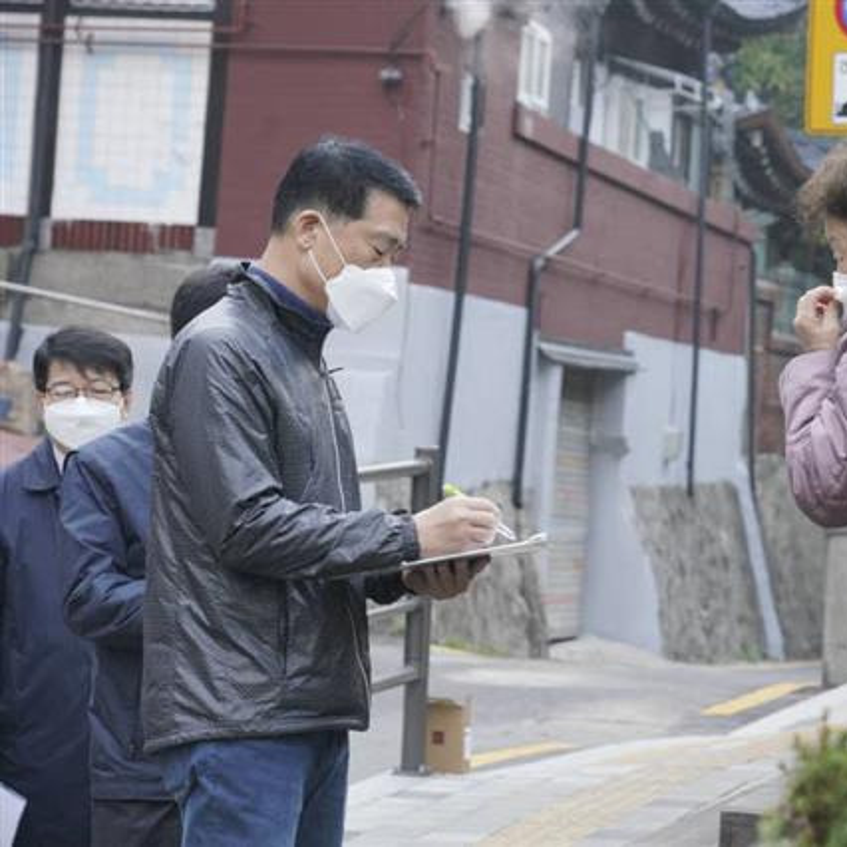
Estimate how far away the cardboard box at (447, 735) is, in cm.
1477.7
